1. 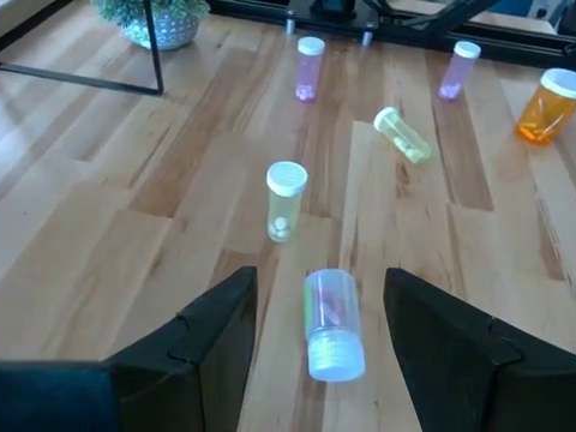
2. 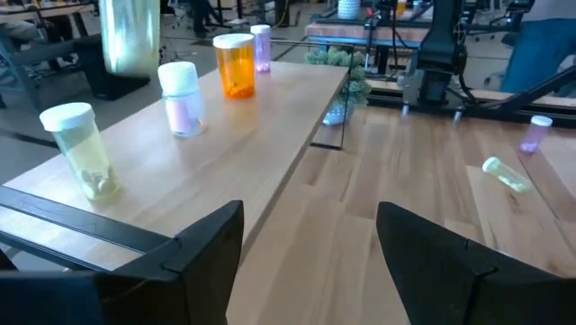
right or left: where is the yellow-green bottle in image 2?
left
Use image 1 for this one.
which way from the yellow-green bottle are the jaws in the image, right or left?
left
